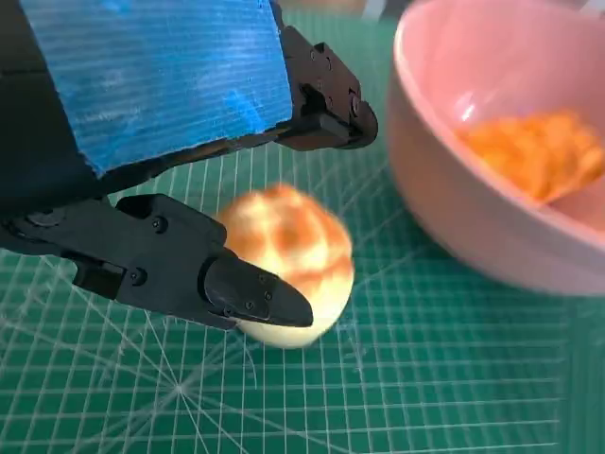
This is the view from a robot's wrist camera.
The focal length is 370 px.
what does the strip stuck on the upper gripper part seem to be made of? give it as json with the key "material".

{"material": "tape"}

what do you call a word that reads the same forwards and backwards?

a palindrome

I'd like the distance from the camera to the pink bowl at (492, 209). In m, please. No need to be exact.

0.13

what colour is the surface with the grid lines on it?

it's green.

Estimate how far from the lens pixel (523, 165) is. In m, please. No need to be exact.

0.20

How far is pixel (272, 270) located from the pink bowl at (492, 209)? In m, please. No need to be exact.

0.09

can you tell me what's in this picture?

a black gripper with some blue tape on it is over a small round bun-like thing on a green gridded mat, next to a pink bowl with something orange inside.

How long would a straight line from pixel (509, 272) to pixel (523, 165) be? In m, please. No need to be exact.

0.07

